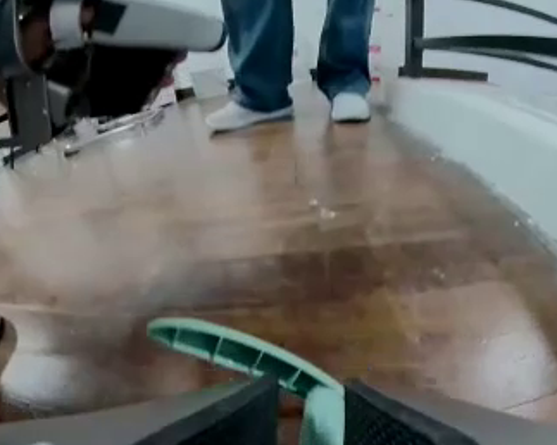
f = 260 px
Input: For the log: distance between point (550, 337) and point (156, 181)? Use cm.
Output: Approx. 61.5 cm
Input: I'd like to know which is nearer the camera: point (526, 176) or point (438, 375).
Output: Point (438, 375)
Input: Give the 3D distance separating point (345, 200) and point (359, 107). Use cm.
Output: Approx. 45.1 cm
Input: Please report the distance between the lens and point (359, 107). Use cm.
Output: Approx. 65.5 cm
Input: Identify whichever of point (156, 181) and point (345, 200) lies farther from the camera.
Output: Point (156, 181)
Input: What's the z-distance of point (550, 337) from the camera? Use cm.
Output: Approx. 12.1 cm
